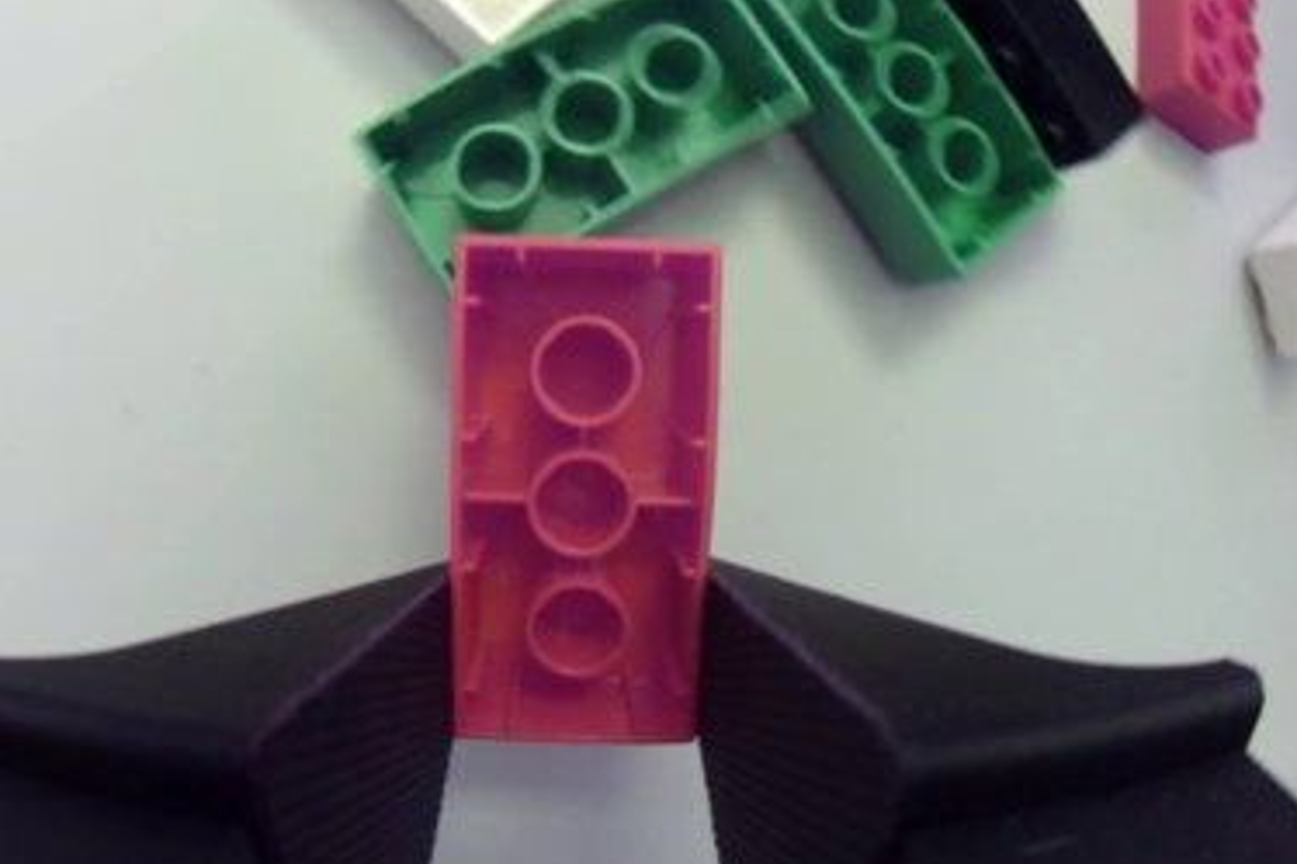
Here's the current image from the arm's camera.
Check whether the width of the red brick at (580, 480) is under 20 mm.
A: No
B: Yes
A
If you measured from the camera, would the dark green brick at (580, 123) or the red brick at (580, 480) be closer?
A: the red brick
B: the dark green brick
A
